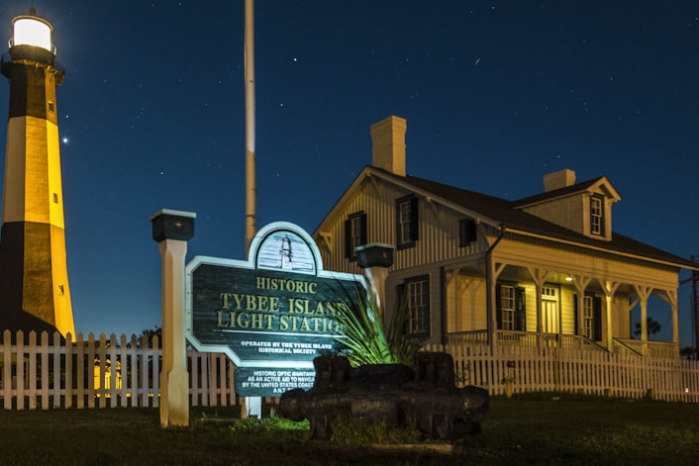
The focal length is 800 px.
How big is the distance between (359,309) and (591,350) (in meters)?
18.8

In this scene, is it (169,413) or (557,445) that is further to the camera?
(169,413)

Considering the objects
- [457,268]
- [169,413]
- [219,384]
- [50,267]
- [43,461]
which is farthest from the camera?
[50,267]

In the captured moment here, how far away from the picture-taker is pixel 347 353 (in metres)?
10.7

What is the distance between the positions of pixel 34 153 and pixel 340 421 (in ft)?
91.1

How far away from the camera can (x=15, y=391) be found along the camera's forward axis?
1494 cm

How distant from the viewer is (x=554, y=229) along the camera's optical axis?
27.9 meters

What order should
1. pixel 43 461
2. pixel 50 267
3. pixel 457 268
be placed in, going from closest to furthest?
pixel 43 461 < pixel 457 268 < pixel 50 267

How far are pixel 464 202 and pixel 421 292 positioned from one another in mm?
3469

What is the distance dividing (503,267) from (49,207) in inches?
733

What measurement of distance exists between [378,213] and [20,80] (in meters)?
16.4

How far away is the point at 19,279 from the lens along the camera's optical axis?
30807 mm

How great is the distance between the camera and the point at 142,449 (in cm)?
732

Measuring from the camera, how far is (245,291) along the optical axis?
431 inches

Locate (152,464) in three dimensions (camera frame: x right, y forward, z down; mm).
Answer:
(-1580, 6349, 1865)

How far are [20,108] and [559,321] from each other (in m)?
23.3

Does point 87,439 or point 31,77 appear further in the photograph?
point 31,77

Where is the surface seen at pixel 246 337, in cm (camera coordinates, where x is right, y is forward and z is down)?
(-141, 1084, 143)

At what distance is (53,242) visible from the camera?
32.2 m

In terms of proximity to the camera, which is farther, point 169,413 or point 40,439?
point 169,413

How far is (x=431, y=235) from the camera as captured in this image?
27128mm

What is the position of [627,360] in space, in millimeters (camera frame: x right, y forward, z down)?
(8364, 24617, 3859)

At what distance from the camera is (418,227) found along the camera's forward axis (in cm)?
2759
